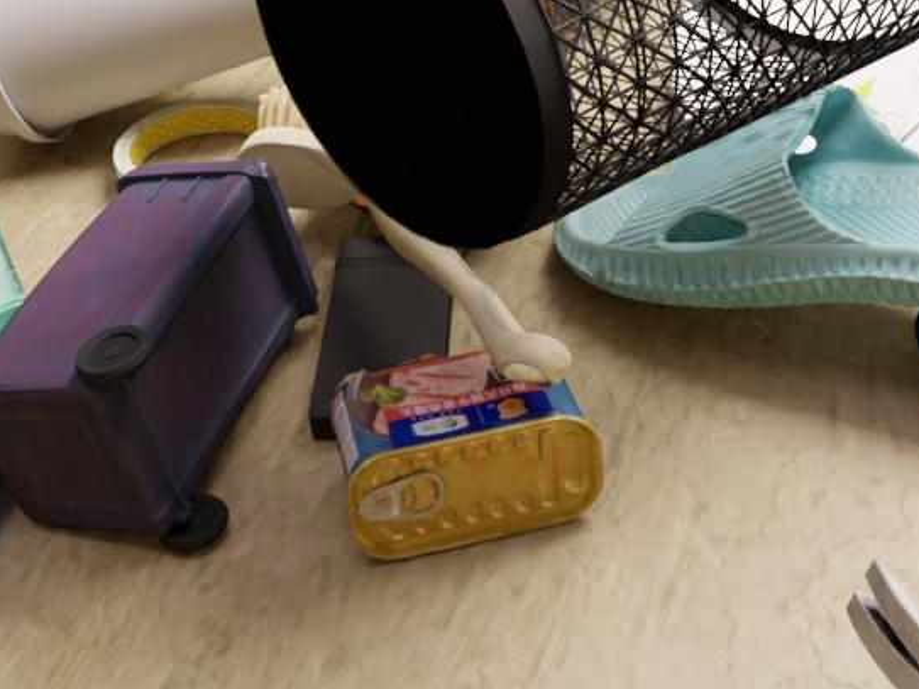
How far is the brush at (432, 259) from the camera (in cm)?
67.6
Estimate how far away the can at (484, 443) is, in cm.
61.0
